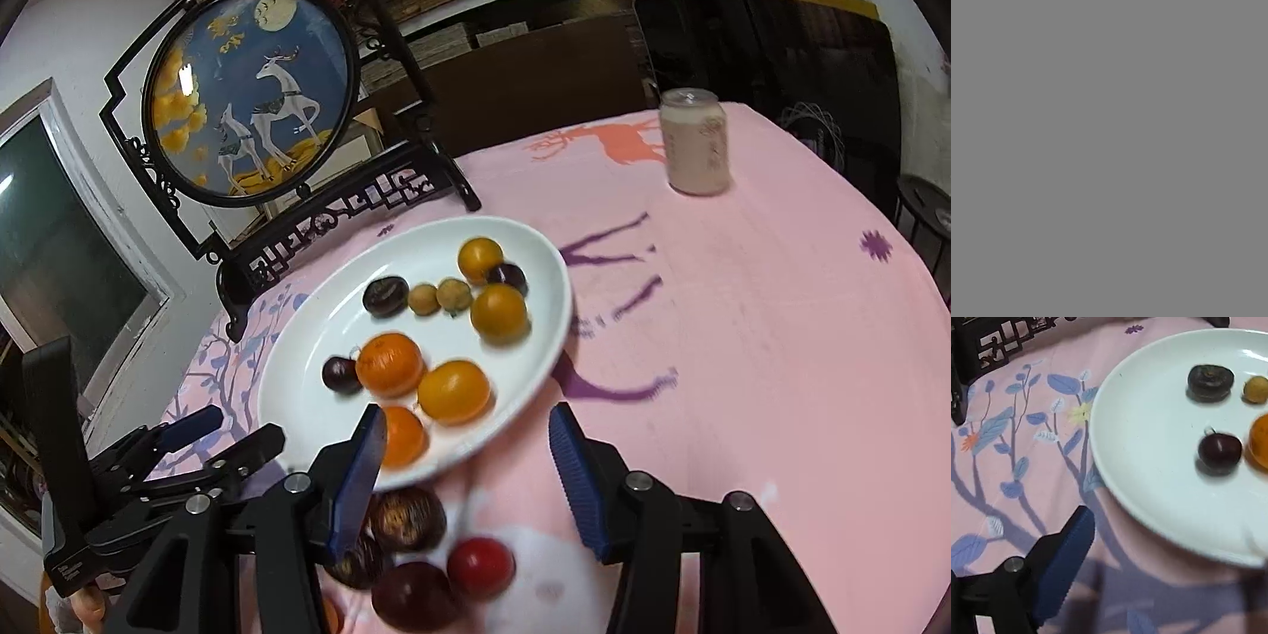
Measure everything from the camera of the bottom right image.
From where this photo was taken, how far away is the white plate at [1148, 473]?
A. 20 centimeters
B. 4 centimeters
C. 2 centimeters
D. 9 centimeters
A
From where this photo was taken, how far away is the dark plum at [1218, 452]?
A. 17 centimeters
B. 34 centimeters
A
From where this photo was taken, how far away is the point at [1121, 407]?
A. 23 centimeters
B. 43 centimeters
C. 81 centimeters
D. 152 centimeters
A
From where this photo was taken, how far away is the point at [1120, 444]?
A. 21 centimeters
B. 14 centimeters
A
